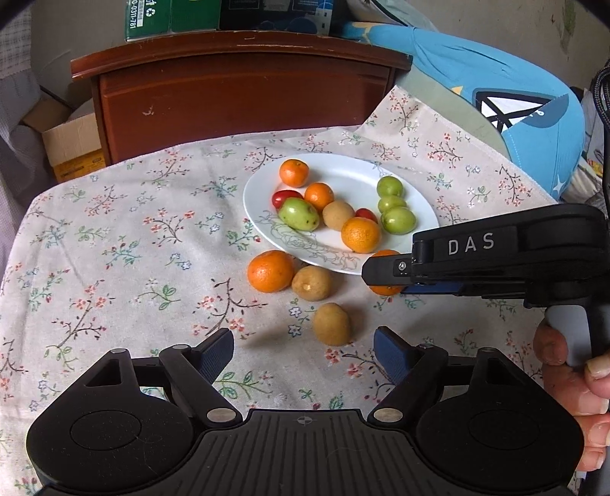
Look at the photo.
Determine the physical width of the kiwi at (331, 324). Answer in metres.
about 0.025 metres
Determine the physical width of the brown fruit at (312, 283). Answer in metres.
about 0.028 metres
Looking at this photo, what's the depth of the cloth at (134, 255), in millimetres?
about 220 millimetres
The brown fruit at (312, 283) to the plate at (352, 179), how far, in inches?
about 7.5 inches
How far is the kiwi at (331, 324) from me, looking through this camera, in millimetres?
about 180 millimetres
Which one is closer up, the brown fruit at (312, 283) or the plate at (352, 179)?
the brown fruit
